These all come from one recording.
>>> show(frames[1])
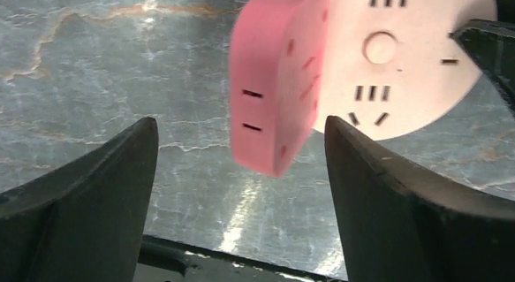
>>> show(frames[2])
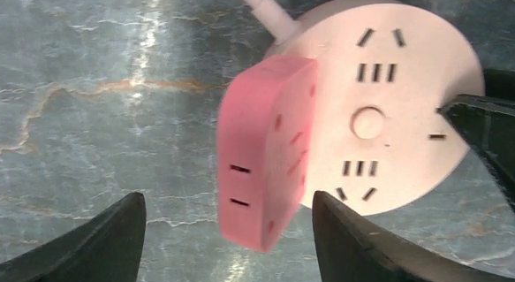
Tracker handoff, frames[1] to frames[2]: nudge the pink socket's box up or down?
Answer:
down
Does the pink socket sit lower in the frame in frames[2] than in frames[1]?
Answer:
yes
